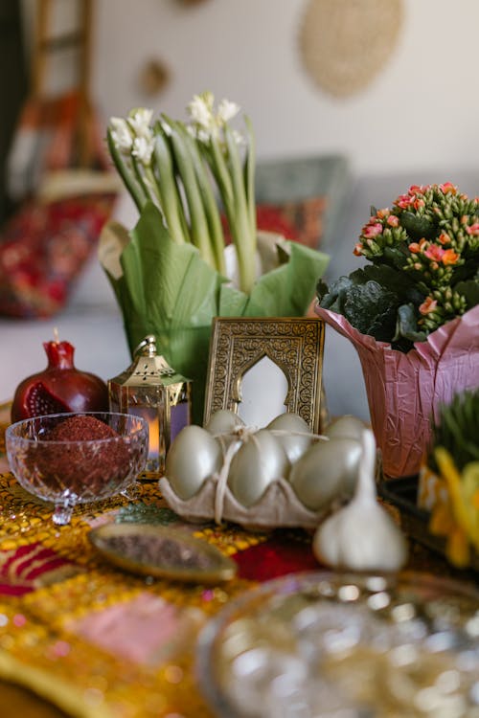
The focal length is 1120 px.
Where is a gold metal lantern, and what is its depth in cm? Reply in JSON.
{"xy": [152, 399], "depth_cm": 98.3}
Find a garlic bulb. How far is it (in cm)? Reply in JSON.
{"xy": [361, 527], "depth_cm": 74.4}
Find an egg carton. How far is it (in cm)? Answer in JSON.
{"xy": [238, 513], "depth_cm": 82.4}
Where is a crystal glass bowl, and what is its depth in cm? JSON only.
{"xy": [78, 456], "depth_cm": 85.3}
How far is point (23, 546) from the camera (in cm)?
83.4
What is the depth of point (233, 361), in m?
1.03
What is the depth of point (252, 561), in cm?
80.2
